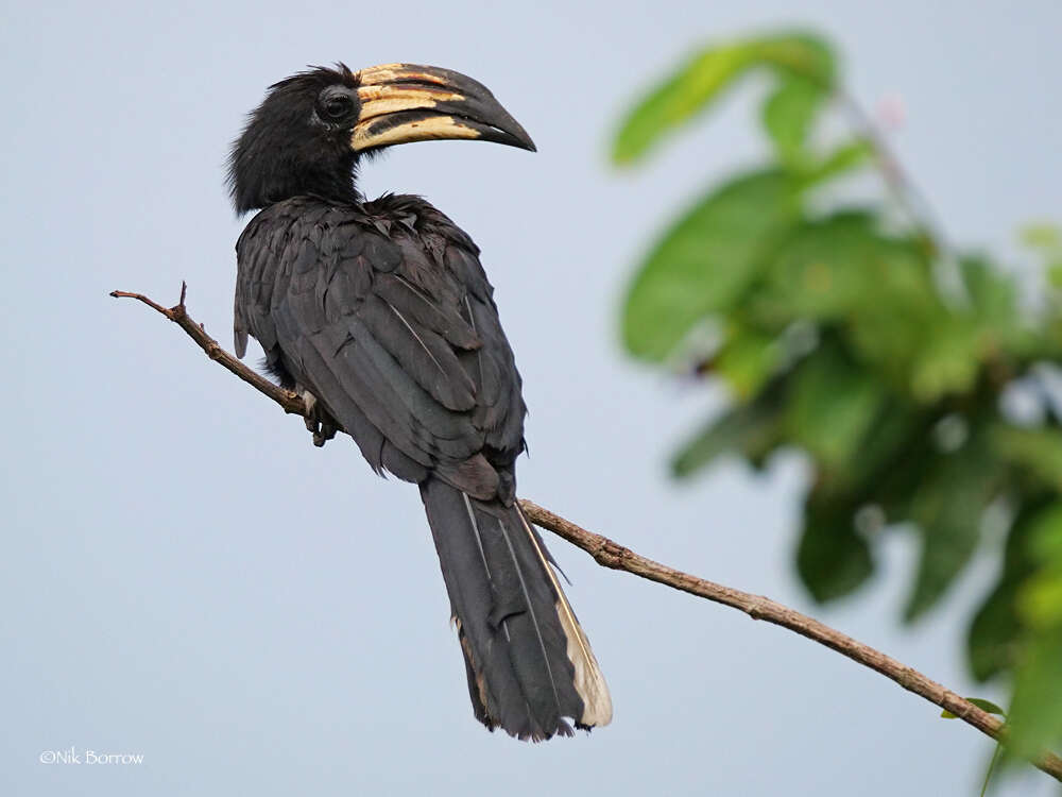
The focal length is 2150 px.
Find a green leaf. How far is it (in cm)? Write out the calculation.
Position in the image: (714, 82)
Edge pixels: (616, 135), (820, 39)
Size in pixels = sqrt((820 - 616)^2 + (135 - 39)^2) = 225 px
Actual size ≈ 10.0 cm
Depth = focal length * actual size / size in pixels = 2150 * 10.0 / 225 = 95.6 cm
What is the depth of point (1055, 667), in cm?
93.8
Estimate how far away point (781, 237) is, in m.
0.953
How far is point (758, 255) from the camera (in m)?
0.952
